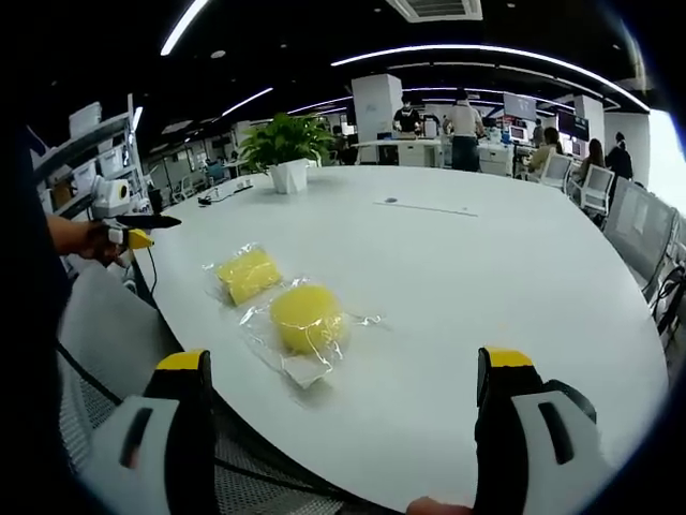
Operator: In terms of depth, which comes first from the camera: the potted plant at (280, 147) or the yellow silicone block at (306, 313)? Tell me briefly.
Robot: The yellow silicone block is closest.
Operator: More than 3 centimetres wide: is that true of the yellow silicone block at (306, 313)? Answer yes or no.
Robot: Yes
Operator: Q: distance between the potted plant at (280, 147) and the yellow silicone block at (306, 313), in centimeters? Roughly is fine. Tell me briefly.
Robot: Roughly 71 centimetres in a straight line.
